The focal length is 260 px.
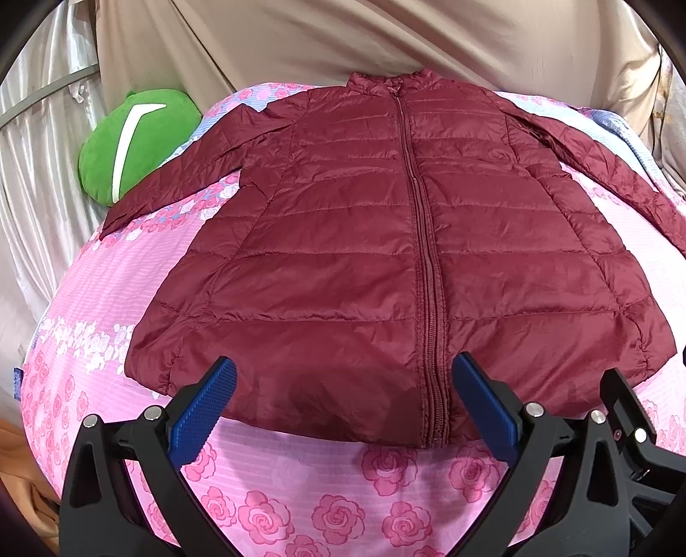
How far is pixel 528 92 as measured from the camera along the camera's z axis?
15.83 inches

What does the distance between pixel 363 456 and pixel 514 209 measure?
0.891ft

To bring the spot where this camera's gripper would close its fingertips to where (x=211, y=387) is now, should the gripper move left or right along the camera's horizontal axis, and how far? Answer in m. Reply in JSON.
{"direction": "left", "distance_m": 0.049}

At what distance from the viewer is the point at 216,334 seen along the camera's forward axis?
191 millimetres

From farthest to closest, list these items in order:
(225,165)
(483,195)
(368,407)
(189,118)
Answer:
(189,118) > (225,165) > (483,195) > (368,407)

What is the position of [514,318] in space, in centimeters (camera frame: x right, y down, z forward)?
(11.9, 2.5, 15.3)

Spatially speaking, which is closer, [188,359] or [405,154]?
[188,359]

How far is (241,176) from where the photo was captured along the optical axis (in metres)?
0.362

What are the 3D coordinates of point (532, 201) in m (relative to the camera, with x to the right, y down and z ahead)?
(0.221, -0.094, 0.239)

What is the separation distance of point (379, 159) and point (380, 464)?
0.343 meters

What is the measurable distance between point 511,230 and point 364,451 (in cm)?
22.9

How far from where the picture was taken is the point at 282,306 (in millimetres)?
194

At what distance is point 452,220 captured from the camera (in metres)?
0.237

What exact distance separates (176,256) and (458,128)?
461mm

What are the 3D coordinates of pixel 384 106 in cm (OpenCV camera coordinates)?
(7.9, -33.1, 41.3)

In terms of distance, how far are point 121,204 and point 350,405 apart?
2.129ft

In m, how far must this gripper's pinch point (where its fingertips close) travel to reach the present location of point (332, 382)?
0.028

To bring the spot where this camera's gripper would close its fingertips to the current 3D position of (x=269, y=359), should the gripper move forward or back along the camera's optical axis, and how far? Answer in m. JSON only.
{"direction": "forward", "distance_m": 0.033}

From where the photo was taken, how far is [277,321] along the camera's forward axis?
18.5 centimetres

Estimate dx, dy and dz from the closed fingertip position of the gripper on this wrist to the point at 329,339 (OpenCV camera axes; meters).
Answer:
(-0.008, 0.002, 0.036)

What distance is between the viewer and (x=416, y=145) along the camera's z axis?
354 mm

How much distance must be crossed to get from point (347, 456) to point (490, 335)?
12.1 centimetres

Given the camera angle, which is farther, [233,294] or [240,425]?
[233,294]

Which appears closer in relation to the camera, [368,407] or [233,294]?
[368,407]

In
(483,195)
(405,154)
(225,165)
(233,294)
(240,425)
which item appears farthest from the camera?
(225,165)

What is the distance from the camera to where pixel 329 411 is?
13.3cm

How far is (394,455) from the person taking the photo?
13.8cm
